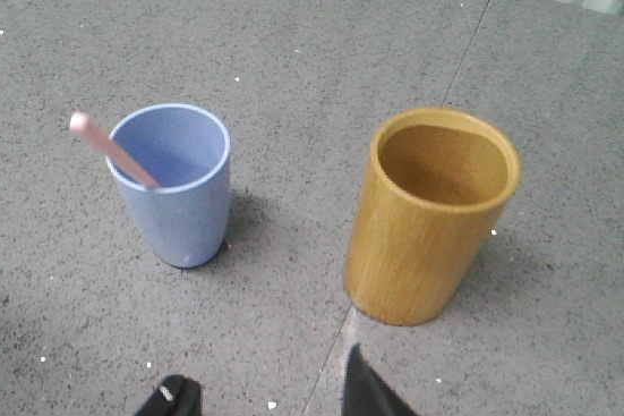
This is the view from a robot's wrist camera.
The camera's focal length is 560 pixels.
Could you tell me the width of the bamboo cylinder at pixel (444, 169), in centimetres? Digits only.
7.7

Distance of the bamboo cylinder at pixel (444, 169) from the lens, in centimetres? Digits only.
36.1

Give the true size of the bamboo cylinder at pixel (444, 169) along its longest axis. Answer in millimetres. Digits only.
147

